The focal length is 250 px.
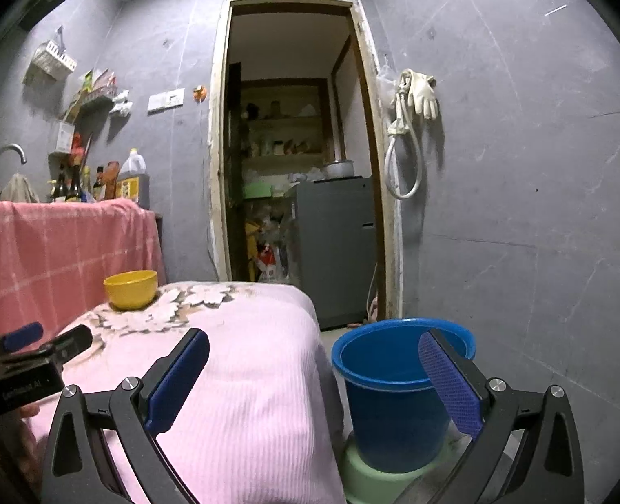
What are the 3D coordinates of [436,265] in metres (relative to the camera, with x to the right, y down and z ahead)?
(0.496, 0.052, 0.895)

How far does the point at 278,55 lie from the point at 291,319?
7.057ft

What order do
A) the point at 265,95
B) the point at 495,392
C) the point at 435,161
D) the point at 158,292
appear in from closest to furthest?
1. the point at 495,392
2. the point at 158,292
3. the point at 435,161
4. the point at 265,95

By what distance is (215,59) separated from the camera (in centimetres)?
80.7

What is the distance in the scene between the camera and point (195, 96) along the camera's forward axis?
0.81 meters

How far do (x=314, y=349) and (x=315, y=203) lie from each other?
1.06m

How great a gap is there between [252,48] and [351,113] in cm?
95.9

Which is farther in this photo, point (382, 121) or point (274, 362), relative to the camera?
point (382, 121)

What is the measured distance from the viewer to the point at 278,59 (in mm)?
1681

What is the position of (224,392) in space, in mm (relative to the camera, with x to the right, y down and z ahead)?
(-83, 135, 204)

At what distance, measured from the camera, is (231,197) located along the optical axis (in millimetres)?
1658

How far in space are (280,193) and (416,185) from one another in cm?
139.9

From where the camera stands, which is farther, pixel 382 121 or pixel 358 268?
pixel 358 268

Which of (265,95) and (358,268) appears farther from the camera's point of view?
(265,95)

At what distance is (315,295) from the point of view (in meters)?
1.36

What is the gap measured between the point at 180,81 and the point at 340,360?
3.859 feet

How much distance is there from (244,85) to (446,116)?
200.6 centimetres

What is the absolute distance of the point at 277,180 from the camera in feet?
7.20

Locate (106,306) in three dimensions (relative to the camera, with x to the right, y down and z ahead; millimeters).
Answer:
(-449, 116, 409)

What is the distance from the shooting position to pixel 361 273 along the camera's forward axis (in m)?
1.39

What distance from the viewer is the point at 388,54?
90.6 centimetres

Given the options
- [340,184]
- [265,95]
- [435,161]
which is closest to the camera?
[435,161]

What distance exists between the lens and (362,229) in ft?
4.50
